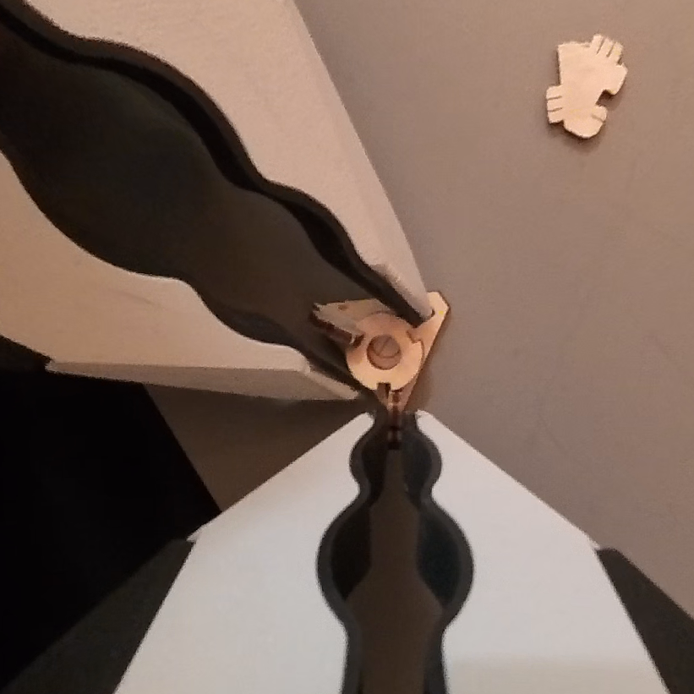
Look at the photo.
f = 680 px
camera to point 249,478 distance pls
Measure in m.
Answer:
0.180 m
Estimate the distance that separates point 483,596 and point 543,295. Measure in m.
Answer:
0.088 m
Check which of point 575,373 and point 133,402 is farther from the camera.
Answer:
Point 133,402
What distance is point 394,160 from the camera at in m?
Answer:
0.157 m
